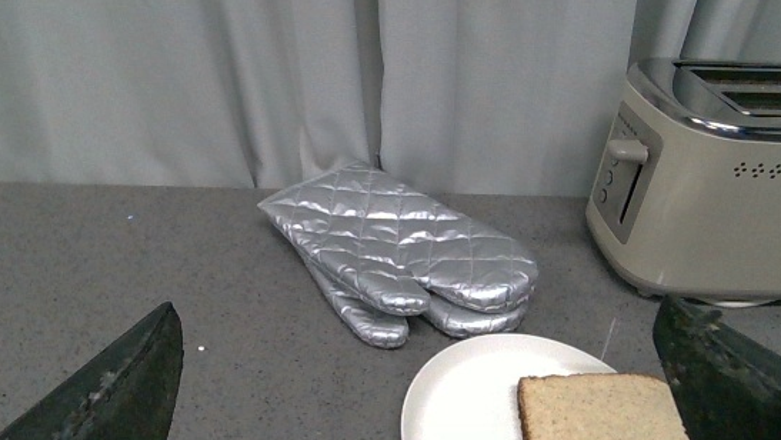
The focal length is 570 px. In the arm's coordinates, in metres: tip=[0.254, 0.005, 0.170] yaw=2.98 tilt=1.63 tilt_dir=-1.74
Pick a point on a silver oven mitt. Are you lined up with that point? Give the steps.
Silver oven mitt: at (377, 245)
Where the gripper would land if lowered vertically: below the picture
Gap right in the picture ≈ 0.018 m
Gap up in the picture ≈ 0.387 m
Picture right, in the arm's axes = (cos(yaw), sin(yaw)) = (cos(2.98), sin(2.98)) = (-0.987, 0.161)
Picture up, in the arm's axes = (-sin(yaw), cos(yaw)) = (-0.161, -0.987)
Move = gap right × picture right + gap up × picture up = 0.018 × (-0.987, 0.161) + 0.387 × (-0.161, -0.987) = (-0.080, -0.379) m
Target = tip + move = (0.254, 0.005) + (-0.080, -0.379) = (0.174, -0.374) m
Length of the move = √((-0.080)² + (-0.379)²) = 0.387 m
Lined up (within 0.02 m)? 0.387 ≥ 0.02, so no
